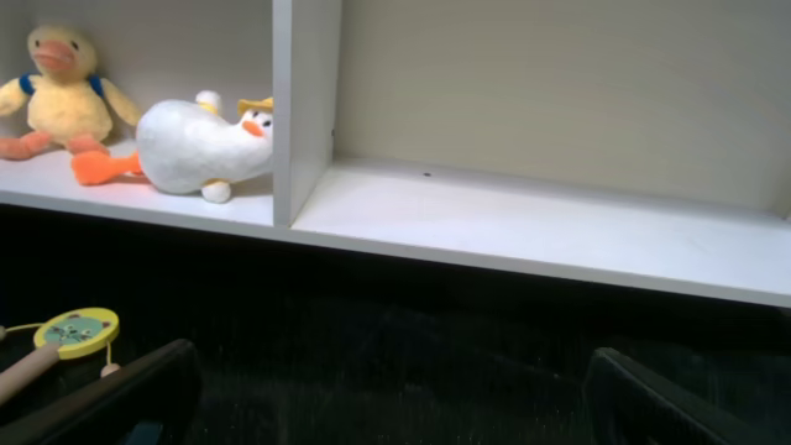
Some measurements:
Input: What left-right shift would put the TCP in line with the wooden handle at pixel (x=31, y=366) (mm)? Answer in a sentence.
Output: Measured sideways from the fingers, the position of the wooden handle at pixel (x=31, y=366) is 238 mm to the left.
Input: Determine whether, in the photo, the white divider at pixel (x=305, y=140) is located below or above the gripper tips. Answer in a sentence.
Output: The white divider at pixel (x=305, y=140) appears above the gripper tips in the photo.
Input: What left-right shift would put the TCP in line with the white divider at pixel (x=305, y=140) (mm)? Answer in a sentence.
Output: Measured sideways from the fingers, the position of the white divider at pixel (x=305, y=140) is 89 mm to the left.
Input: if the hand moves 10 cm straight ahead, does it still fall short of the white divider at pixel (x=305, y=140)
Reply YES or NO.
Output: YES
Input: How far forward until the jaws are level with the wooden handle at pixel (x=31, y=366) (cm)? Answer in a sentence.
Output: Depth-wise, along the approach, the wooden handle at pixel (x=31, y=366) lies in front of the fingers by 8.1 cm.
